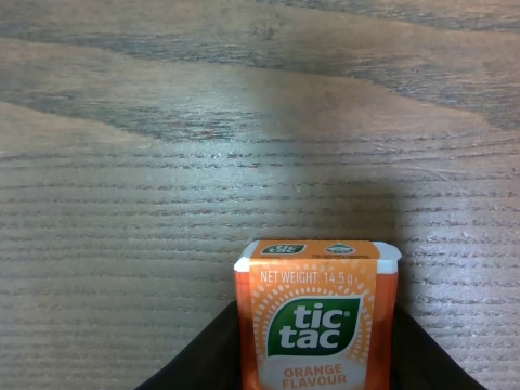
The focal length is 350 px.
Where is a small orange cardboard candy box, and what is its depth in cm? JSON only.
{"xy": [314, 285], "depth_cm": 7.5}
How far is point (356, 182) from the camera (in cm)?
9.1
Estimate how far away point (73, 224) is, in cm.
9.4
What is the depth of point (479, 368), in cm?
9.8
